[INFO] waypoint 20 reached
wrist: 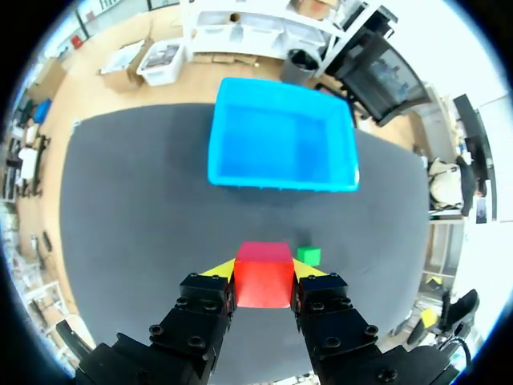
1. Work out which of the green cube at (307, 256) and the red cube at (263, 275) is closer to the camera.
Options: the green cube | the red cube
the red cube
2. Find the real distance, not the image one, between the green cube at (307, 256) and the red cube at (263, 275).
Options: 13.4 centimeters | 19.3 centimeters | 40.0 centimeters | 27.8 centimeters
19.3 centimeters
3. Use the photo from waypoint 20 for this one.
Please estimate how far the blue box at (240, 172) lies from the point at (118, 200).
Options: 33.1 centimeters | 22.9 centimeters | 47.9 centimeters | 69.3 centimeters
22.9 centimeters
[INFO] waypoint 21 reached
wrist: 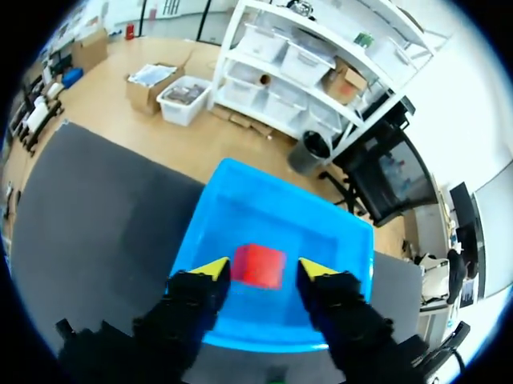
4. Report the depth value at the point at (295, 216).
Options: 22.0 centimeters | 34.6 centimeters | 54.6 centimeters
22.0 centimeters
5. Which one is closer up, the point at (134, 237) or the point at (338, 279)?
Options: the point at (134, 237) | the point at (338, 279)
the point at (338, 279)
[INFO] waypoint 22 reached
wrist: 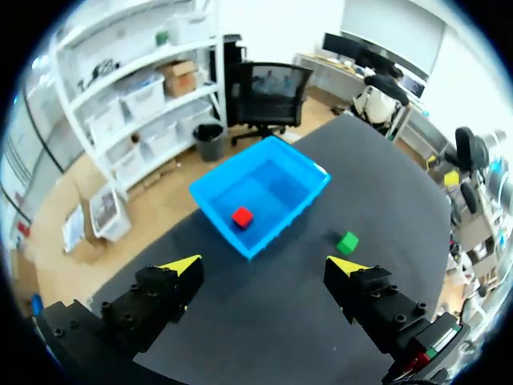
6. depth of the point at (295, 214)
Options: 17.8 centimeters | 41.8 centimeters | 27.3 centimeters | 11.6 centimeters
27.3 centimeters
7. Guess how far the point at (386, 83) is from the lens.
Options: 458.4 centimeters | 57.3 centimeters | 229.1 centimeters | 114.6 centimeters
114.6 centimeters
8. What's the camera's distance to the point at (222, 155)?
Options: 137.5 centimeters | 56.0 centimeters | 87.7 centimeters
137.5 centimeters
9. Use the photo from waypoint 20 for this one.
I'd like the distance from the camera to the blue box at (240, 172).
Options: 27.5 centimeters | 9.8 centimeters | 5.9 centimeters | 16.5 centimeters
27.5 centimeters
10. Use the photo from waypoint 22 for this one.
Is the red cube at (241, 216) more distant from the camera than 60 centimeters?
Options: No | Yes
No
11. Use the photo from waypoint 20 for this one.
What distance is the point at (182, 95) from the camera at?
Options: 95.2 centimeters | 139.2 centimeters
95.2 centimeters
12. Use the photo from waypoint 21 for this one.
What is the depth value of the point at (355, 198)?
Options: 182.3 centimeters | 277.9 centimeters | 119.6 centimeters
119.6 centimeters
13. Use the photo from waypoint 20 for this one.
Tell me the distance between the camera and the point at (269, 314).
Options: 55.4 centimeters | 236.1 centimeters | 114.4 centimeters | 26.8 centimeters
26.8 centimeters
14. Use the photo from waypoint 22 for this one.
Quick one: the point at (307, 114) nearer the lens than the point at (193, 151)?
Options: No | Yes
No
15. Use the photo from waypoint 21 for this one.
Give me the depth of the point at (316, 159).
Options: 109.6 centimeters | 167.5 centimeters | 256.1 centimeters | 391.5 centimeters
109.6 centimeters
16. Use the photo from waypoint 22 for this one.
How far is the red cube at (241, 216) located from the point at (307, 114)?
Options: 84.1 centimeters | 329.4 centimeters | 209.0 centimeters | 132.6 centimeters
209.0 centimeters
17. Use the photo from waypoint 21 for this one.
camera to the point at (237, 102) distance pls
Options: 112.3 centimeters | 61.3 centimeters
112.3 centimeters
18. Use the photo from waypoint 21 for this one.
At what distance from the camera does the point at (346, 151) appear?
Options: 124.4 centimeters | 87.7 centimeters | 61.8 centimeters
124.4 centimeters
